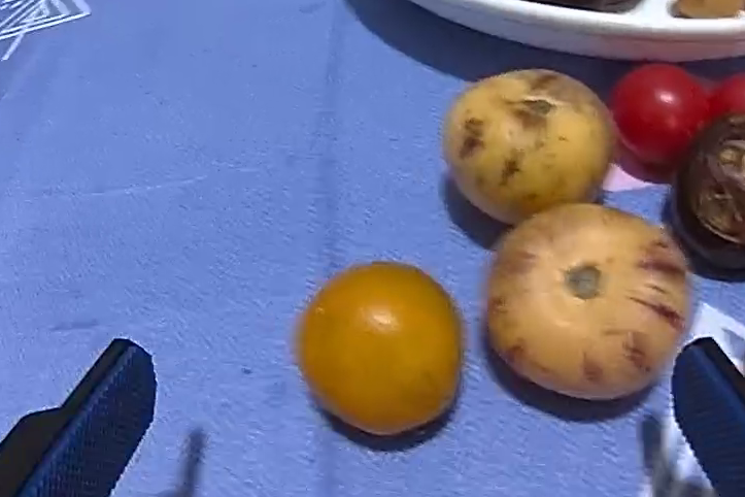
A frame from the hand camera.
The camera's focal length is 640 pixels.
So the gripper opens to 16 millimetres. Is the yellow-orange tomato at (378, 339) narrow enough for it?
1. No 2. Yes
1
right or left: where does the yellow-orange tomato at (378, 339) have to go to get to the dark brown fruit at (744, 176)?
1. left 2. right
2
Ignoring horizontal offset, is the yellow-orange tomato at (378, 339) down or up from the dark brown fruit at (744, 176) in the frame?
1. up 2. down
2
